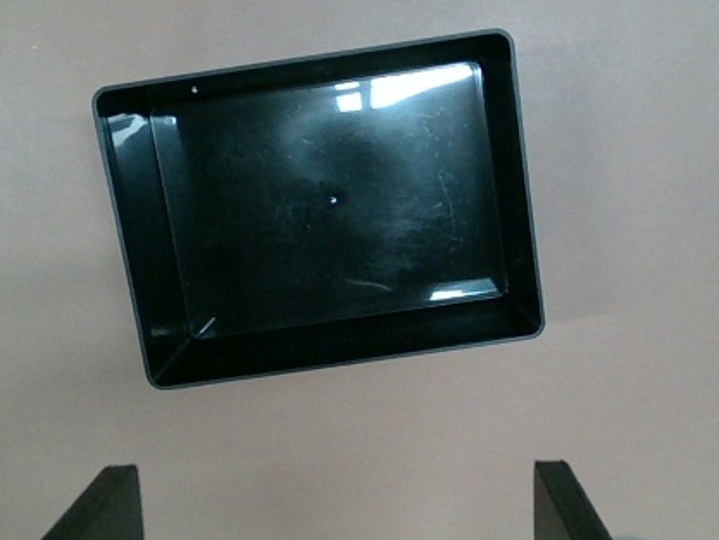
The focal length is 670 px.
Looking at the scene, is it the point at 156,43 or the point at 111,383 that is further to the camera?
the point at 111,383

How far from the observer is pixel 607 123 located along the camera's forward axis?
58.9cm

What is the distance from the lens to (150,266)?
22.72 inches

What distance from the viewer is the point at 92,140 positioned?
61.0cm

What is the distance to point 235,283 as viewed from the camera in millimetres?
633

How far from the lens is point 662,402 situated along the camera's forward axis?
63.9 cm

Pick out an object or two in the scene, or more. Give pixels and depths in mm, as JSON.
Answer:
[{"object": "box", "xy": [516, 192], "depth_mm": 552}]

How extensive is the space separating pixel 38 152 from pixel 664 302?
0.597m

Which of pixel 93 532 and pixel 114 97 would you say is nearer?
pixel 93 532

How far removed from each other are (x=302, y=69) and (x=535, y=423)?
0.395m

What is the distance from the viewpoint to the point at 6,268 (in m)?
0.636

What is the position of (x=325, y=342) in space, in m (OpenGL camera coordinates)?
(-0.030, -0.063, -0.596)

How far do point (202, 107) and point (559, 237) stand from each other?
347mm

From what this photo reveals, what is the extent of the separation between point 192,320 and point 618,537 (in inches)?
18.51

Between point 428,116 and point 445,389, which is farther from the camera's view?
point 445,389

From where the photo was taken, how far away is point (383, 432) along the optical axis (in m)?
0.654

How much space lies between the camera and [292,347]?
59.5cm

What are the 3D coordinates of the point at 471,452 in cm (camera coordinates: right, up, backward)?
(10.9, -17.7, -65.5)
